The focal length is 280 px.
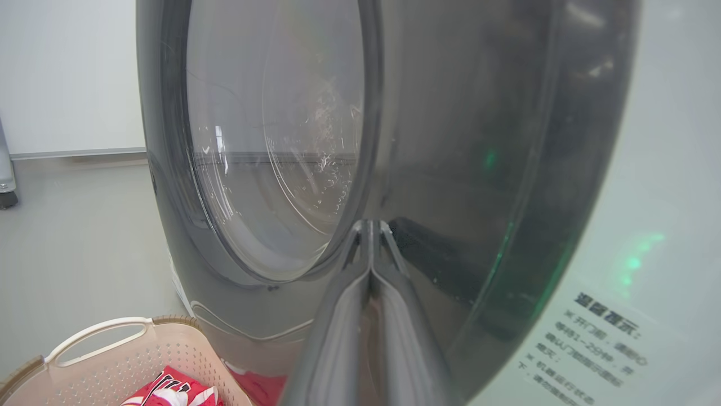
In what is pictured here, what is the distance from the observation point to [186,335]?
41.2 cm

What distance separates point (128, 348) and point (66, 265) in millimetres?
431

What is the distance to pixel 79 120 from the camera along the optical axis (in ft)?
2.865

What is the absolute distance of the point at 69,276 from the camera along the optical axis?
1.899 ft

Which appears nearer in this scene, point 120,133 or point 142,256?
point 142,256

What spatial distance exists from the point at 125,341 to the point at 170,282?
0.297m

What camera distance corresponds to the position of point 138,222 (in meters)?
0.797

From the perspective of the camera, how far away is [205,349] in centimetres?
40.7

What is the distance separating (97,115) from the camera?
899mm

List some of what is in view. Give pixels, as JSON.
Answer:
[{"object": "washing machine door", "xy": [450, 170]}]

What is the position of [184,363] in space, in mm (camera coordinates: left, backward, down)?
(274, -424, 216)

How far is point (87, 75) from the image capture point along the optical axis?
83.7 centimetres

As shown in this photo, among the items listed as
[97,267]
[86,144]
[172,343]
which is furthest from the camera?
[86,144]

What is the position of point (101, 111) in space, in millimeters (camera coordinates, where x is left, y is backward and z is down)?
(878, -901, -386)

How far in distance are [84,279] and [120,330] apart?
36.9cm

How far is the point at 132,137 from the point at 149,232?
1.594 ft

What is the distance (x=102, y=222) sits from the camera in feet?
2.490

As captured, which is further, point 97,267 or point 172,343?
point 97,267
